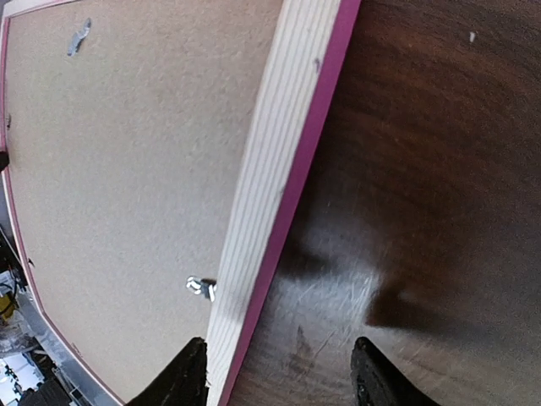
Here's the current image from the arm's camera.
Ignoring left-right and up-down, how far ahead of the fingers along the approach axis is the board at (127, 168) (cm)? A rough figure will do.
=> 6 cm.
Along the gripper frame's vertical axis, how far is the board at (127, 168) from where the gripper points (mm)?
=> Up: 50 mm.
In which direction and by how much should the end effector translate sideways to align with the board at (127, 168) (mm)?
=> Left: 75 mm.
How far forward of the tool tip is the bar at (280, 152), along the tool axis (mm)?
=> 25 mm.
